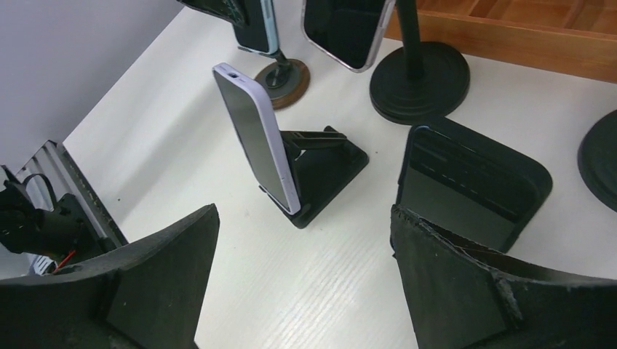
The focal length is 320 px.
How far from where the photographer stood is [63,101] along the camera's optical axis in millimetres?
659

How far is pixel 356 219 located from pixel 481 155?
0.618 ft

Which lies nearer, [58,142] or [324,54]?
[324,54]

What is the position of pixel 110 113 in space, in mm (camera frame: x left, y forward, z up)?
(387, 617, 124)

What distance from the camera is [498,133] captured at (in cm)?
31.3

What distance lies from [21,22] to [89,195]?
0.342 m

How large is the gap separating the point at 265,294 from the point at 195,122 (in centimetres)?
30.2

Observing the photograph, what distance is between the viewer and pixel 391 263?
0.299 metres

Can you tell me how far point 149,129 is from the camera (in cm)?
54.5

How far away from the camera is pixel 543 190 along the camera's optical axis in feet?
0.466

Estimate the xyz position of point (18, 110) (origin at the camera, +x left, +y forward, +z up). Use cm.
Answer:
(56.8, 61.5, 12.8)

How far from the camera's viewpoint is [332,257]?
1.062ft

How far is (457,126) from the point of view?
0.166m

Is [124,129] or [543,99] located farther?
[124,129]

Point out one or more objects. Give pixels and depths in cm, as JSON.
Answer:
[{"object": "black stand", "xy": [473, 182], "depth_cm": 16.7}]

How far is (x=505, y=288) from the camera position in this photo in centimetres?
6.3

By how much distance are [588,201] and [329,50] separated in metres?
0.251

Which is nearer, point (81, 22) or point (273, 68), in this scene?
point (273, 68)
